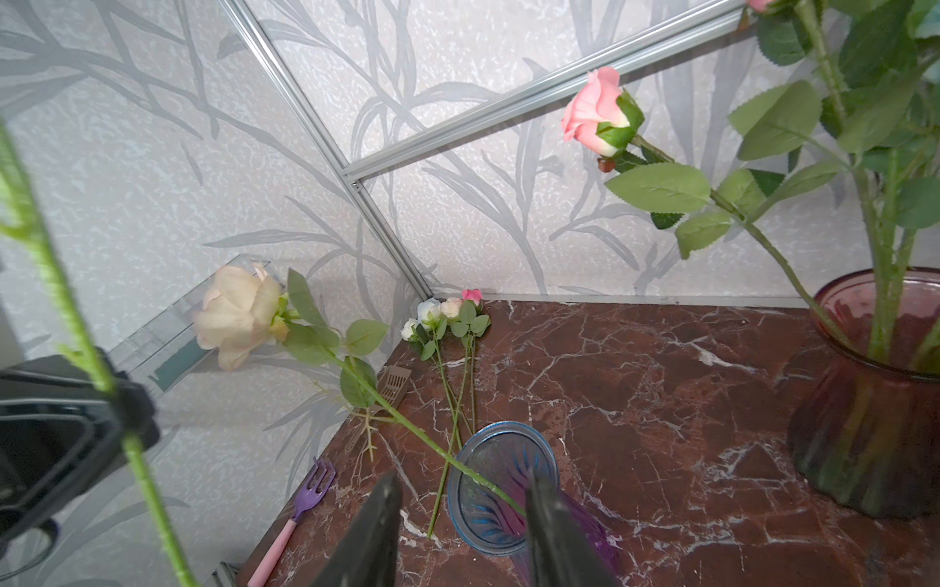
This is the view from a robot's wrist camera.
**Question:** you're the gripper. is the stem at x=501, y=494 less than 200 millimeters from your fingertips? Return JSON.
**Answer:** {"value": false}

